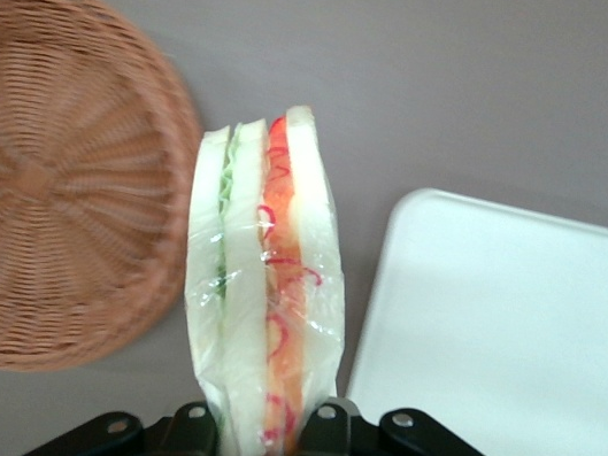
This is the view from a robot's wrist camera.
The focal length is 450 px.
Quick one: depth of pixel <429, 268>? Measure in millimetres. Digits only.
398
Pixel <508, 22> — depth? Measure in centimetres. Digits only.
37
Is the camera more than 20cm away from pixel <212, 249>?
no
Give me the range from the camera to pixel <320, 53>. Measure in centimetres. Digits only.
37
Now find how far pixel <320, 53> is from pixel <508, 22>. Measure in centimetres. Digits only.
16
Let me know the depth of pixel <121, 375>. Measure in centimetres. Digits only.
40
